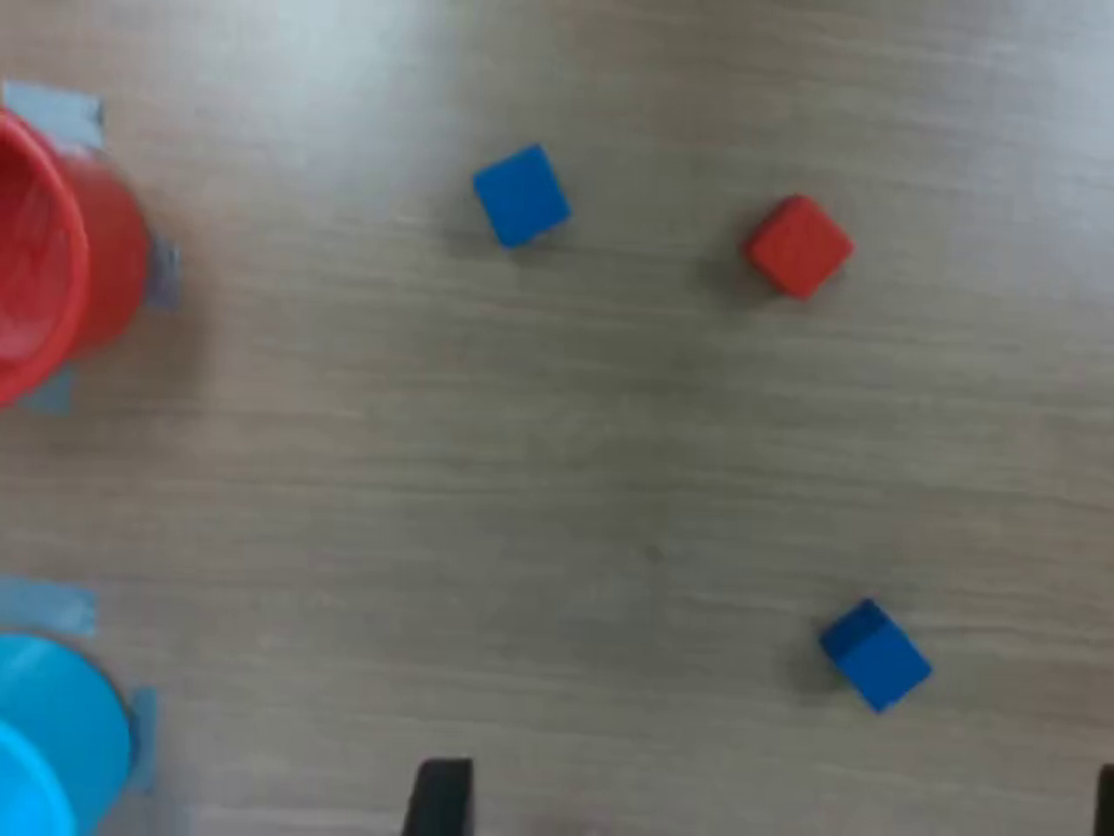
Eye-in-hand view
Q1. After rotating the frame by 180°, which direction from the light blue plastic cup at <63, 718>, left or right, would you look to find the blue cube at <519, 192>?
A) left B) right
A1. A

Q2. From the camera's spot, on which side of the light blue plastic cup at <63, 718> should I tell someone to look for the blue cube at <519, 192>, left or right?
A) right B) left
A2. A

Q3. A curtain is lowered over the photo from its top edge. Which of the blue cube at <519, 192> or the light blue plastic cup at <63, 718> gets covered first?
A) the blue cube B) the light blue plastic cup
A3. A

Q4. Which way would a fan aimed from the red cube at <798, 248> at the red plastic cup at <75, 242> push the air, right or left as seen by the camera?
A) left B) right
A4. A

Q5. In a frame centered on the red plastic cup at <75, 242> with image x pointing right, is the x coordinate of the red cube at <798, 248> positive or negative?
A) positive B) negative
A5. A

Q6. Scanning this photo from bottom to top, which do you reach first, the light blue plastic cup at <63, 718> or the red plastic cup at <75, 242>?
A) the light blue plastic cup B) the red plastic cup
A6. A

